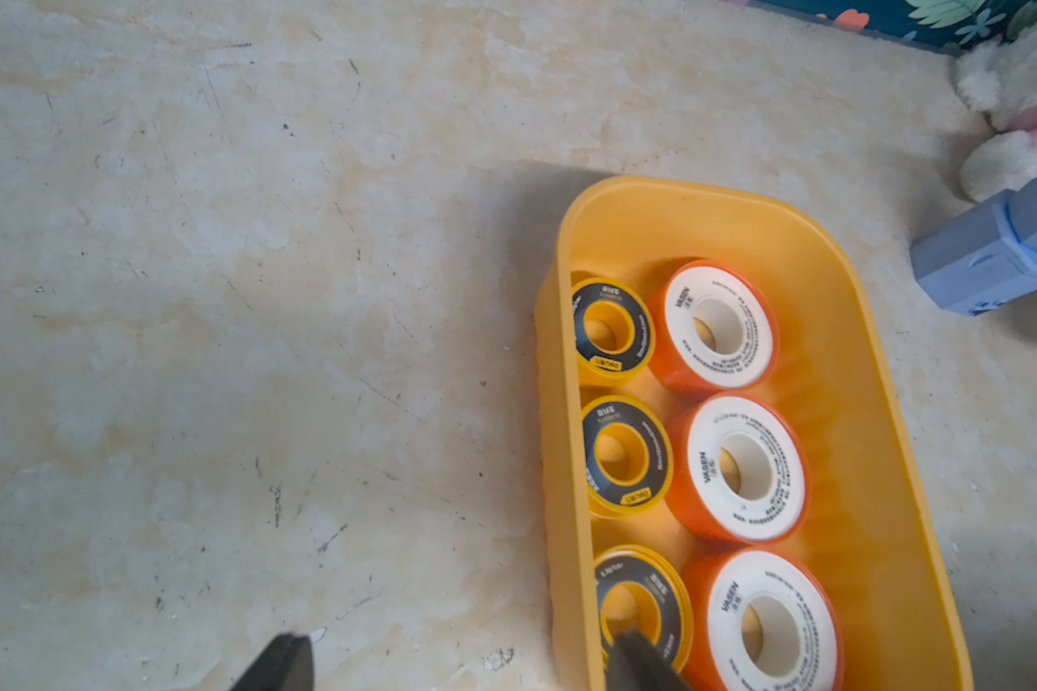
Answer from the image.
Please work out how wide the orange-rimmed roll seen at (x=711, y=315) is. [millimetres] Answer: 62 mm
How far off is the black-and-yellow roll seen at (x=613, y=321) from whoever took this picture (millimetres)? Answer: 280 mm
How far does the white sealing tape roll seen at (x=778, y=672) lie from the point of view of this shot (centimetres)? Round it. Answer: 23 cm
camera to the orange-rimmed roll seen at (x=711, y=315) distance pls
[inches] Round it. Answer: 11 in
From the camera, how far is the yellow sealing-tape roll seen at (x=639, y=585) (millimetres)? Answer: 234 mm
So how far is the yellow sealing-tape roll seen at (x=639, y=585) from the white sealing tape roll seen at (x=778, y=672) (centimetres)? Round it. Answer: 7 cm
